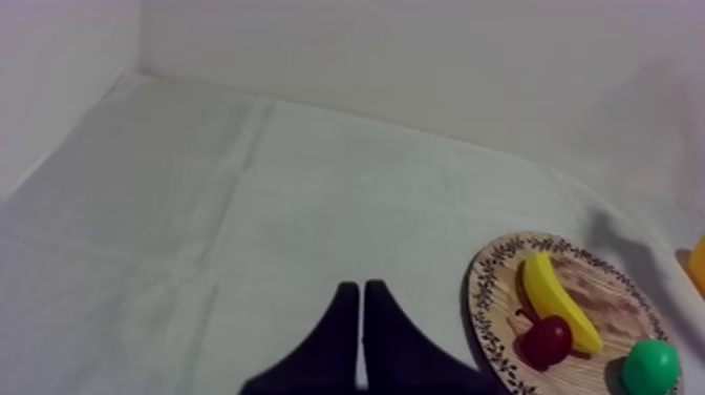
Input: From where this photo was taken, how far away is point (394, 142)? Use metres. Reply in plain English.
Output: Measured from the camera, point (394, 142) is 0.64 metres away.
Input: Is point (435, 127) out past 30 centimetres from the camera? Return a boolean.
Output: true
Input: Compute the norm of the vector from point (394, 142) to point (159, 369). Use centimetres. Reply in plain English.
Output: Measured point to point, point (394, 142) and point (159, 369) are 49 centimetres apart.
